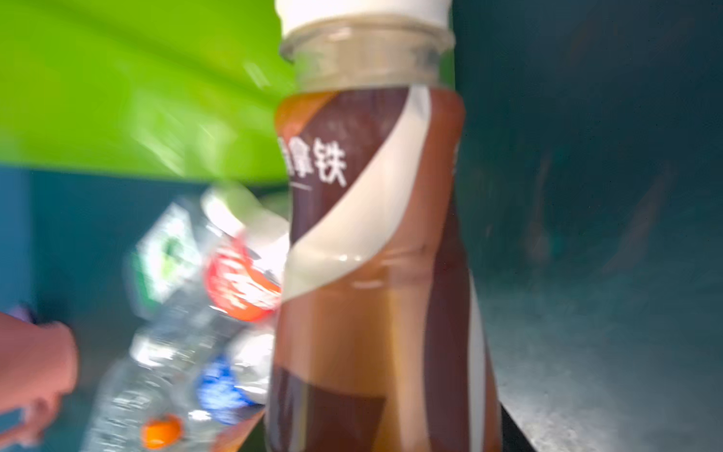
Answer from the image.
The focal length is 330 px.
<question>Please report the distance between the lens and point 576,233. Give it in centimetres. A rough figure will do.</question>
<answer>17</answer>
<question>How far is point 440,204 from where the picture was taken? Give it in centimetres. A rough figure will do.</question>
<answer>6</answer>
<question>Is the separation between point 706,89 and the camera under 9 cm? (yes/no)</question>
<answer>no</answer>
